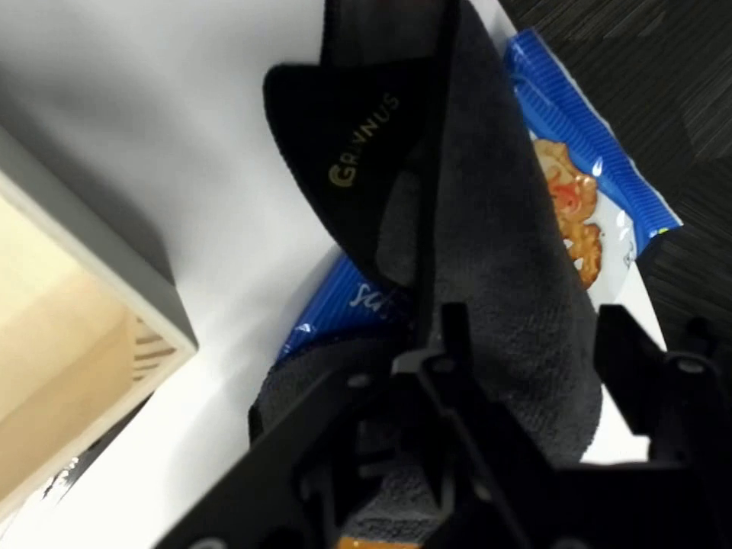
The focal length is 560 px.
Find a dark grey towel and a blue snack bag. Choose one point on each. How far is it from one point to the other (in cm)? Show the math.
Dark grey towel: pixel (447, 184), depth ≈ 20.3 cm
Blue snack bag: pixel (613, 212), depth ≈ 29.0 cm
Difference in the image plane ≈ 8.9 cm
Depth difference = 29.0 − 20.3 = 8.7 cm
Distance = √(difference in the image plane² + depth difference²) = √(8.9² + 8.7²) = 12.4 cm
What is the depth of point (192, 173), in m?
0.20
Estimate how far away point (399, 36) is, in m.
0.22
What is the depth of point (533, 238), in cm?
21.0
